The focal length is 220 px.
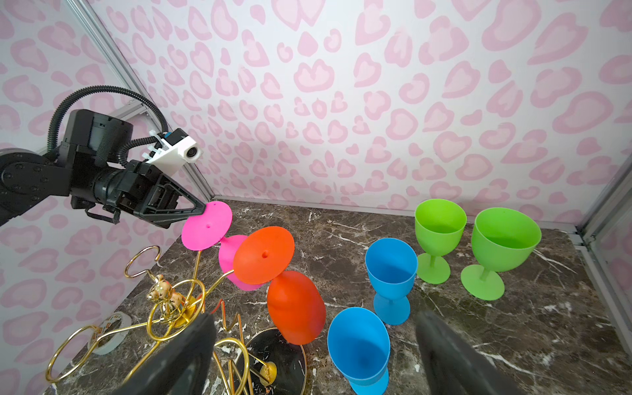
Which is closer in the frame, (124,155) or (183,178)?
(124,155)

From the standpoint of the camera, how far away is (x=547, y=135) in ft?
1.403

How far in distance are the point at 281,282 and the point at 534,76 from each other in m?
0.530

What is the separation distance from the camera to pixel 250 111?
64.2 cm

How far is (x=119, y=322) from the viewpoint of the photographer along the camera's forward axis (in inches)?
24.13

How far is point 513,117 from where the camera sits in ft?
1.410

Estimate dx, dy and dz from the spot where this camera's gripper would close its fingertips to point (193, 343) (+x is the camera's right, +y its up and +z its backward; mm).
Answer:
(-42, 3, 17)

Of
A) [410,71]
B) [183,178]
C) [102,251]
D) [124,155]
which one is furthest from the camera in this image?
[183,178]

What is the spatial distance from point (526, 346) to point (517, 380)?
0.186ft

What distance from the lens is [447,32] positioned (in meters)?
0.387

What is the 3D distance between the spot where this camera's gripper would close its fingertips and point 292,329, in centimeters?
24.8

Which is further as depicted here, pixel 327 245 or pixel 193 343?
pixel 327 245

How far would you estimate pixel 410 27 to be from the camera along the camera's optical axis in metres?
0.401

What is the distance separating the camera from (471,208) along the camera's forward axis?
0.587m

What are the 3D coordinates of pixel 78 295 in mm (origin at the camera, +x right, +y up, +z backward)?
(-678, -261, -633)

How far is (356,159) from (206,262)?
0.548 metres

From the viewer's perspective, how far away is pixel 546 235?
0.498 metres

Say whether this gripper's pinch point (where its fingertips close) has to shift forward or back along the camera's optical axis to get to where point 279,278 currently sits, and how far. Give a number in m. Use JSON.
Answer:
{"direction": "forward", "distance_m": 0.205}

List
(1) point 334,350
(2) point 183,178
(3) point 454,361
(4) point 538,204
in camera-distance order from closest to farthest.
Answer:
(3) point 454,361 → (1) point 334,350 → (4) point 538,204 → (2) point 183,178

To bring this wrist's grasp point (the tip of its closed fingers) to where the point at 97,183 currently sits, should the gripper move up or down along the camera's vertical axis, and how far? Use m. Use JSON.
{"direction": "up", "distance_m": 0.071}

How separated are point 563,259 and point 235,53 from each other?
850 millimetres

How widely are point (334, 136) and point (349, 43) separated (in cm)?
20.1

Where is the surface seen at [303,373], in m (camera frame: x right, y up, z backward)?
(-0.020, -0.310, -0.418)

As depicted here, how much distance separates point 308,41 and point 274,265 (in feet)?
1.478

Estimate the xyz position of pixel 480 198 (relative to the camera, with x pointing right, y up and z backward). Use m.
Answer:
(0.422, 0.001, -0.560)

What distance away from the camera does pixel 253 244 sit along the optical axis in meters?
0.274
